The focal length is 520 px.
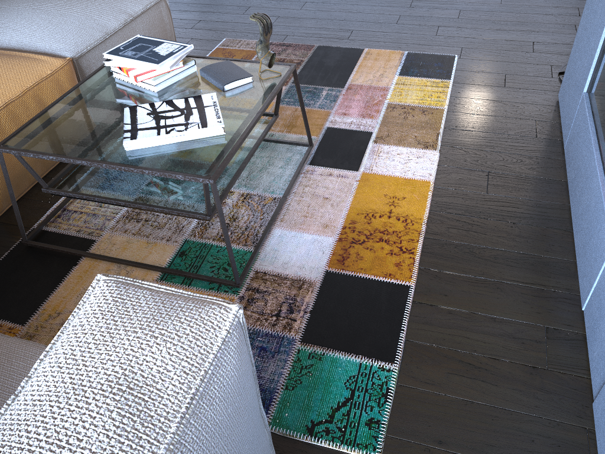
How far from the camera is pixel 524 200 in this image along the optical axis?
77.1 inches

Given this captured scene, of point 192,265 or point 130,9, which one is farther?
point 130,9

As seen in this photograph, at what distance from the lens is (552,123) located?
92.2 inches

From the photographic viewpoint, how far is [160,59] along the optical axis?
185 cm

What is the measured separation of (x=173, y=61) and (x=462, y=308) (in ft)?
4.25

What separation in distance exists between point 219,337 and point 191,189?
3.57ft

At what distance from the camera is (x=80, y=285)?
5.68 feet

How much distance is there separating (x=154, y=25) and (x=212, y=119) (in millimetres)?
1487

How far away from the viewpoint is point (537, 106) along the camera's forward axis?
247cm

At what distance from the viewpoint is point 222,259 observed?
1787 mm

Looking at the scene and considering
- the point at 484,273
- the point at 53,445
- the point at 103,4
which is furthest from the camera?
the point at 103,4

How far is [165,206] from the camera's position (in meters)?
1.72

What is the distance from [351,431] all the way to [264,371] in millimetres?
291

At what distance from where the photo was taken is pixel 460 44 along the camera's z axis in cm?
303

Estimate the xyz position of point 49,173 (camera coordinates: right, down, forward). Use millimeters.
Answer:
(-1084, -244, 2248)

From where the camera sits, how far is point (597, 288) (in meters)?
1.45

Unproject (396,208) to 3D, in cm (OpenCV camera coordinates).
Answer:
(35, -8, 194)

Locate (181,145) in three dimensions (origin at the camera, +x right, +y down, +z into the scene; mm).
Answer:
(-371, -260, 1599)

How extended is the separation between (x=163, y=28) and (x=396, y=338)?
2256 millimetres

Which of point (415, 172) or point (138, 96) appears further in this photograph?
point (415, 172)

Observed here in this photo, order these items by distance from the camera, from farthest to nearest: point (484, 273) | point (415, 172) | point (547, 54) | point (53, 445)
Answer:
point (547, 54), point (415, 172), point (484, 273), point (53, 445)

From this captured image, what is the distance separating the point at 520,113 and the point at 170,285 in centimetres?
176

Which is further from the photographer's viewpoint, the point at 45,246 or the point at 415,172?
the point at 415,172
